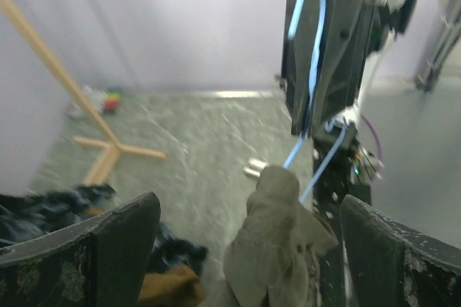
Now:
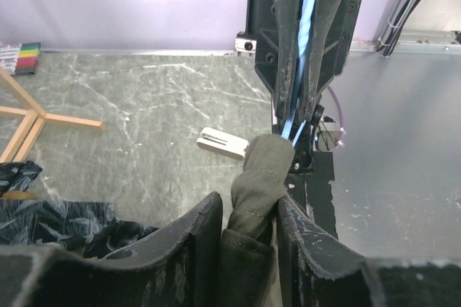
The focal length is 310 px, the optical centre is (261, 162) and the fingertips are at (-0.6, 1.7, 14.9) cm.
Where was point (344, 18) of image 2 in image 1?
[352, 64]
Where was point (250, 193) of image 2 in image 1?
[258, 206]
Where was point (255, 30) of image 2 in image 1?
[287, 74]
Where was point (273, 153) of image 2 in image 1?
[276, 178]
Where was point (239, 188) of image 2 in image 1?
[251, 202]
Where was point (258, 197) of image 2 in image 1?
[264, 209]
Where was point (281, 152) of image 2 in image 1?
[282, 177]
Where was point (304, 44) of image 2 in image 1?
[313, 84]
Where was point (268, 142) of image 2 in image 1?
[273, 169]
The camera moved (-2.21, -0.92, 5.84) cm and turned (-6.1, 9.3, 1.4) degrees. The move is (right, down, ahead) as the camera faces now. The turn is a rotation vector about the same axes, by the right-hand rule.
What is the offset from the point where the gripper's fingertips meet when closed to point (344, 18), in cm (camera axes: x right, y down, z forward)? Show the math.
Same point in image 1: (352, 64)
Lens distortion: small
Without the rotation = (352, 64) rotated by (6.1, -9.3, -1.4) degrees = (299, 29)
Parallax in x = 299 − 344 = -45 px
Pixels from centre = 299 − 261 = 38 px
Depth = (focal length × move right − pixels from centre × move ahead) / parallax = (310 × (-2.21) − 38 × 5.84) / (-45) = (-685.1 − 221.92) / (-45) = -907.02 / (-45) = 20.2 cm
Right of the camera = (x − centre x) × depth / focal length = (344 − 261) × 20.2 / 310 = 5.4 cm
Down from the camera = (y − centre y) × depth / focal length = (18 − 162) × 20.2 / 310 = -9.4 cm
From the fingertips = (right, down, depth) − fingertips = (5.4, -9.4, 20.2) − (-0.6, 1.7, 14.9) = (6.0, -11.1, 5.3) cm
Is that point where the fingertips would close? no
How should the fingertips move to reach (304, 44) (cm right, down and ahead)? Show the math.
Same point in image 1: (313, 84)
Lens distortion: small
Without the rotation = (313, 84) rotated by (6.1, -9.3, -1.4) degrees = (261, 48)
Parallax in x = 261 − 304 = -43 px
Pixels from centre = 261 − 261 = 0 px
Depth = (focal length × move right − pixels from centre × move ahead) / parallax = (310 × (-2.21) − 0 × 5.84) / (-43) = (-685.1 − 0) / (-43) = -685.1 / (-43) = 15.9 cm
Right of the camera = (x − centre x) × depth / focal length = (304 − 261) × 15.9 / 310 = 2.2 cm
Down from the camera = (y − centre y) × depth / focal length = (44 − 162) × 15.9 / 310 = -6.1 cm
From the fingertips = (right, down, depth) − fingertips = (2.2, -6.1, 15.9) − (-0.6, 1.7, 14.9) = (2.8, -7.8, 1.0) cm
Is that point where the fingertips would close? no
